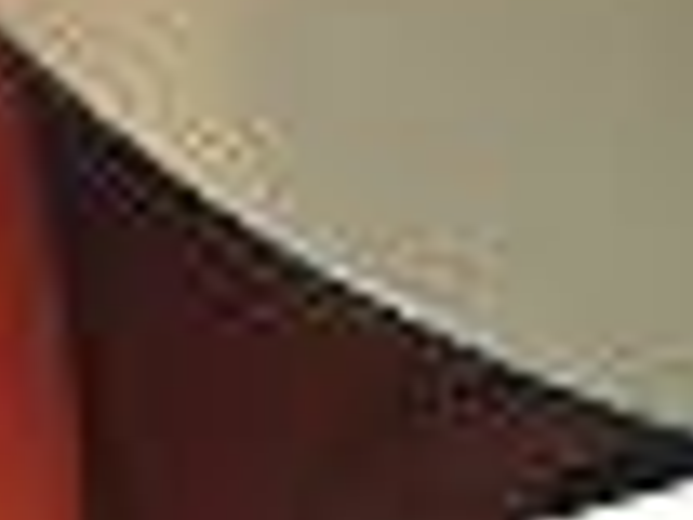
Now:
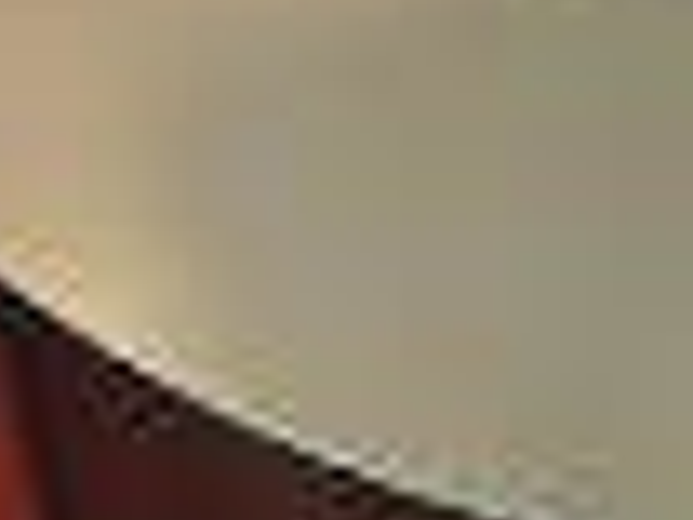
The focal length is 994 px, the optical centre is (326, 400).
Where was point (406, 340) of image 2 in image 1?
[495, 211]
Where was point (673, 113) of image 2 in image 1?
out of view
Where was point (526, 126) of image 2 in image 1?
[630, 12]
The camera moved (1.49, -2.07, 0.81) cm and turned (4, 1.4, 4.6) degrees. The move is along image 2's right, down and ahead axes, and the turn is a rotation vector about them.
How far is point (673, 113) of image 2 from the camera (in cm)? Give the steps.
In image 1: out of view, so can't triangulate
Estimated depth ~ 23.9 cm
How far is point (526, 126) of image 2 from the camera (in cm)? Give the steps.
In image 1: (630, 12)
Lens distortion: too large to triangulate
Estimated depth ~ 24.7 cm
